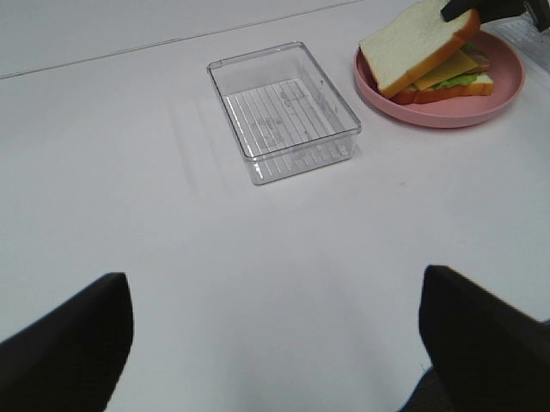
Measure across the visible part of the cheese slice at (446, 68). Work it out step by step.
True size ≈ 8.0 cm
Edges: (415, 84), (469, 57)
Size in the image = √((469 - 415)² + (84 - 57)²) = 60 px
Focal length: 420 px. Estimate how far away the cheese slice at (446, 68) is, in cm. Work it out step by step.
Distance = focal length · true size / size in the image = 420 · 8.0 / 60 = 56.0 cm
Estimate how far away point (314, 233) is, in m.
0.426
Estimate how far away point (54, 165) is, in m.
0.512
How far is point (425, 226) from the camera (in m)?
0.424
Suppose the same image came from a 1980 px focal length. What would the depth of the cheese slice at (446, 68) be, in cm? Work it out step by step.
Distance = focal length · true size / size in the image = 1980 · 8.0 / 60 = 264.0 cm
